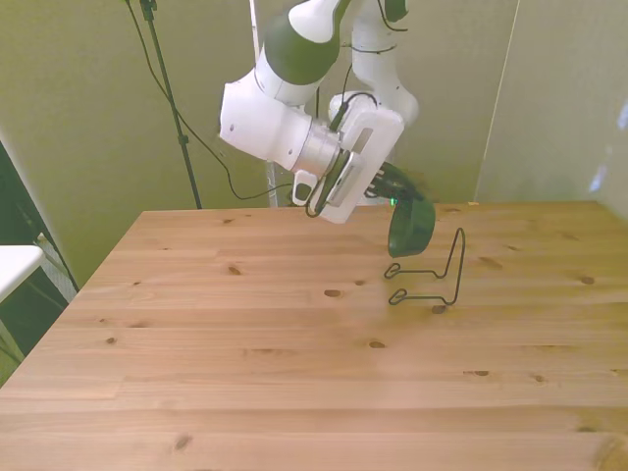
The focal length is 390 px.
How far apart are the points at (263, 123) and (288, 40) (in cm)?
10.7
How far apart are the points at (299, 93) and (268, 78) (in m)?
0.048
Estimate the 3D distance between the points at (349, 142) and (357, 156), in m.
0.026
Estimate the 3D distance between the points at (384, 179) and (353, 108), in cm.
12.3
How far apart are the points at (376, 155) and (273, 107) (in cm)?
16.5
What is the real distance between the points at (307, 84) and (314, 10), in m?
0.091
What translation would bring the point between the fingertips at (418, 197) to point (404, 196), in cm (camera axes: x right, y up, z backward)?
-2.6, 0.0, 1.4
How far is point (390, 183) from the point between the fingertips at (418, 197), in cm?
6.3
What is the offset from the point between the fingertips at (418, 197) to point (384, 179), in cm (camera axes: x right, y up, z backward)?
-6.3, 2.6, 3.4
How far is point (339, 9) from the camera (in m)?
0.536
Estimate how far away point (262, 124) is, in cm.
52.9
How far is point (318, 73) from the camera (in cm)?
50.7
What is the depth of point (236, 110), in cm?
52.2
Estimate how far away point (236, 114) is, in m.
0.522
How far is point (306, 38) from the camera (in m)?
0.481
